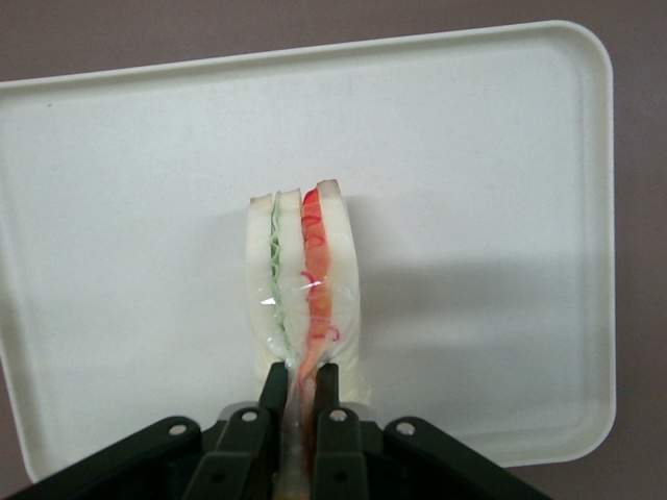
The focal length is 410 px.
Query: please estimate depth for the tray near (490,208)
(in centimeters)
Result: The tray near (490,208) is at a depth of 24.7cm.
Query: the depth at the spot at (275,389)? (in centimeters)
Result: From where the picture was taken, the spot at (275,389) is about 13.6cm away.
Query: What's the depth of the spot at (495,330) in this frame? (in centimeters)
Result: The depth of the spot at (495,330) is 25.7cm.
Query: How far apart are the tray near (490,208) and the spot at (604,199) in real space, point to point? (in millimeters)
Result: Going straight from the tray near (490,208) to the spot at (604,199) covers 70mm.
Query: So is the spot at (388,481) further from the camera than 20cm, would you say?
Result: no
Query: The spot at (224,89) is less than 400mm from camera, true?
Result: yes
